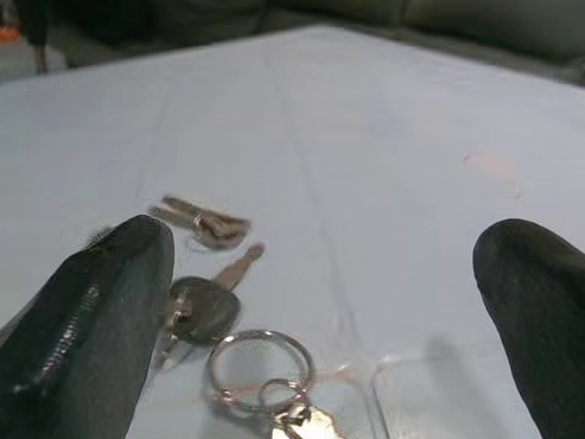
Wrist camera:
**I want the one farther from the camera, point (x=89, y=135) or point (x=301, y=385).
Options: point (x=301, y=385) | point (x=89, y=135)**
point (x=89, y=135)

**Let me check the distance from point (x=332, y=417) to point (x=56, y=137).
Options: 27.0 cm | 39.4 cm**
27.0 cm

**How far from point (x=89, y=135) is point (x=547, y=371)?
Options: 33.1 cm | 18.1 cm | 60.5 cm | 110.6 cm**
33.1 cm

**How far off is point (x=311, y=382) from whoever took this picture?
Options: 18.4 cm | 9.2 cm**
18.4 cm

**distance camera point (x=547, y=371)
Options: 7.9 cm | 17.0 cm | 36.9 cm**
7.9 cm

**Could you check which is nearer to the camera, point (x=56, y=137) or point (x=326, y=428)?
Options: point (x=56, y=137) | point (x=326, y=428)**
point (x=326, y=428)

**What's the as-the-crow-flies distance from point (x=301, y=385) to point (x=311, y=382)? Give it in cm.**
0.4 cm

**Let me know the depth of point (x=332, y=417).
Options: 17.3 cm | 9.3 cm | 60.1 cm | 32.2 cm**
17.3 cm

